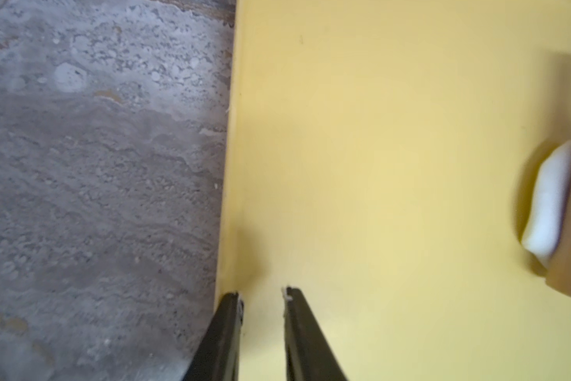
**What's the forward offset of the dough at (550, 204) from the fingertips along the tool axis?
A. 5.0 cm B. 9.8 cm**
A. 5.0 cm

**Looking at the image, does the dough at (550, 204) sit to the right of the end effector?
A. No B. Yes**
B. Yes

